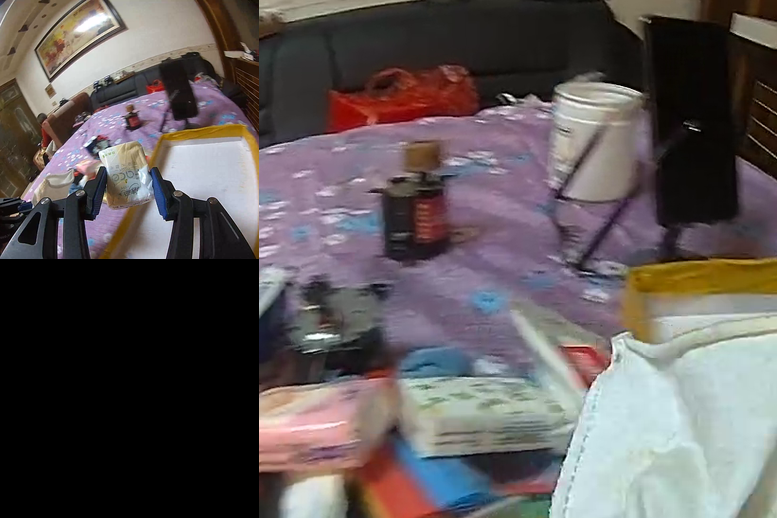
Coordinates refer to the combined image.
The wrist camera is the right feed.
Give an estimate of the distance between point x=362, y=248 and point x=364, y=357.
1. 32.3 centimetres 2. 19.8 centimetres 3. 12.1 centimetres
2.
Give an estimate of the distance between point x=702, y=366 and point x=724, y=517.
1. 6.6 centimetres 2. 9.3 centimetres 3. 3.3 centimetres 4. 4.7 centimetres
3.
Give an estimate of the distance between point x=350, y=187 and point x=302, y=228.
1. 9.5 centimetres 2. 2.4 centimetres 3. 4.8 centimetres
1.
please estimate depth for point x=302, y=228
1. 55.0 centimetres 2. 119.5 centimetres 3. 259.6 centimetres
1.
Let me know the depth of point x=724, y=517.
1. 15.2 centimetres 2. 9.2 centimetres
2.
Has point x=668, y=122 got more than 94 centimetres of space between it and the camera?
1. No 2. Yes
1.
